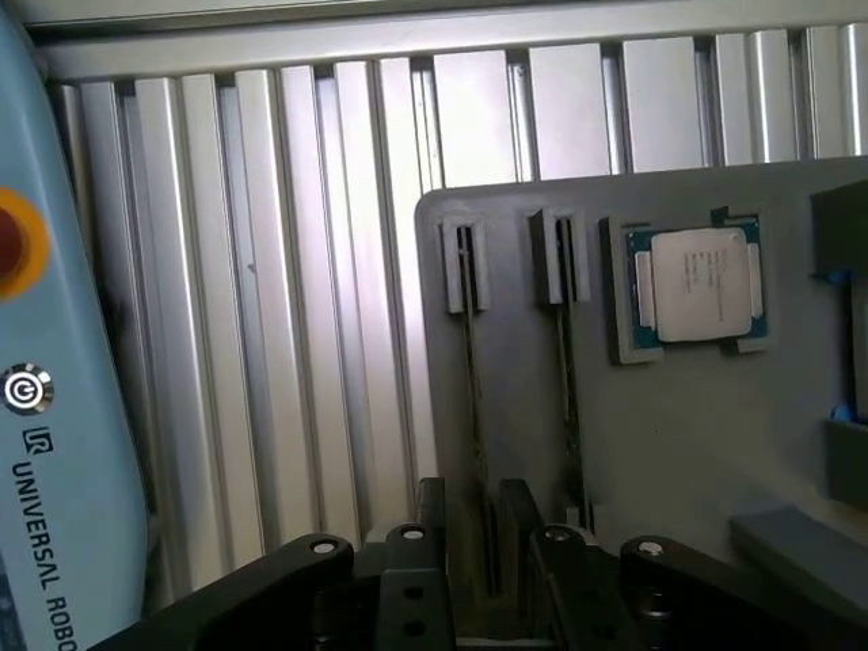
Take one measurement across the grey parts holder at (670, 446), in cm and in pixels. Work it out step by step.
Physical size ≈ 17.3 cm
Opposite edges: (432, 385), (846, 355)
Size in the image = √((846 − 432)² + (385 − 355)²) = 415 px
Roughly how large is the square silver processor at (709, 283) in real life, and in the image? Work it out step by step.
Physical size ≈ 4.9 cm
Opposite edges: (637, 289), (760, 280)
Size in the image = √((760 − 637)² + (289 − 280)²) = 123 px
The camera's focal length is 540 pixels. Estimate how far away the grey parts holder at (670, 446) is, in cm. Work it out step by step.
Depth = focal length × physical size / size in the image = 540 × 17.3 / 415 = 22.5 cm
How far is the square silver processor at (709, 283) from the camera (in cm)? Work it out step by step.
Depth = focal length × physical size / size in the image = 540 × 4.9 / 123 = 21.5 cm
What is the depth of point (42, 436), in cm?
18.0
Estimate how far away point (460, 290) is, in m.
0.19
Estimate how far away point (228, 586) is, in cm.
8.6
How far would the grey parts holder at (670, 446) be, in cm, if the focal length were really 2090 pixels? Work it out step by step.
Depth = focal length × physical size / size in the image = 2090 × 17.3 / 415 = 87.1 cm
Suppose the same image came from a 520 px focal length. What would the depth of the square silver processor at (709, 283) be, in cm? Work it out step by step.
Depth = focal length × physical size / size in the image = 520 × 4.9 / 123 = 20.7 cm
